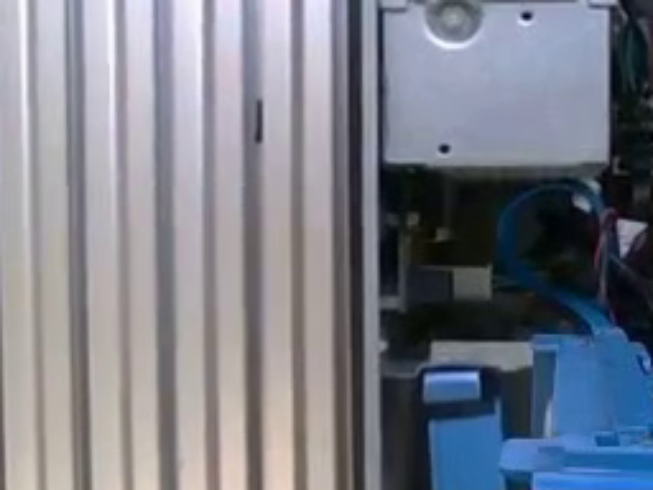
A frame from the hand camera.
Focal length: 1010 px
the surface at 182,455 behind the surface at 493,225 (depth): 113mm
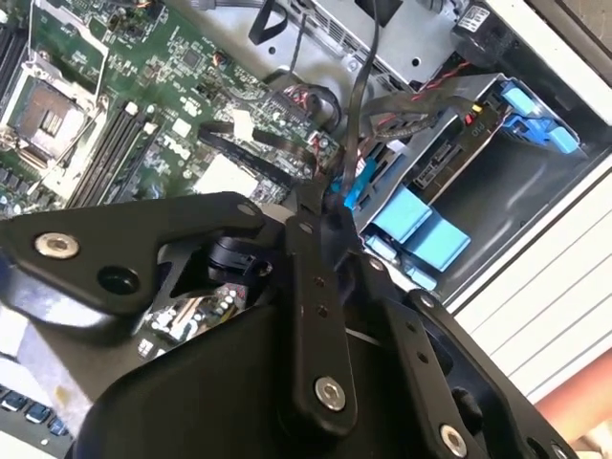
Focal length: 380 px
the surface at 168,328 behind the surface at 394,330 (depth): 311mm
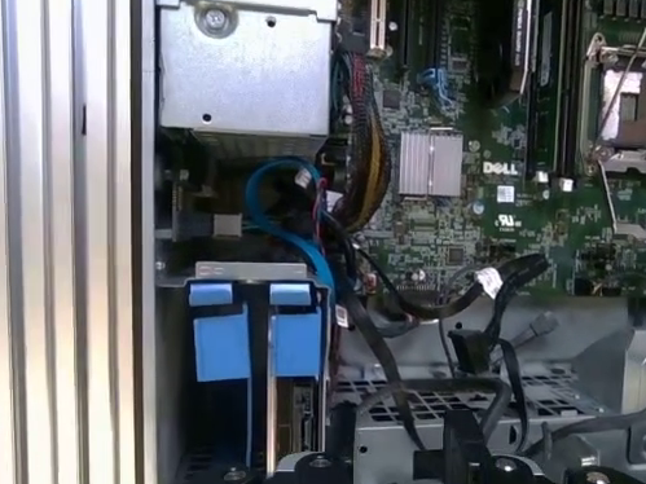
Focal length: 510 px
the surface at 75,465 behind the surface at 247,236 (depth): 85mm
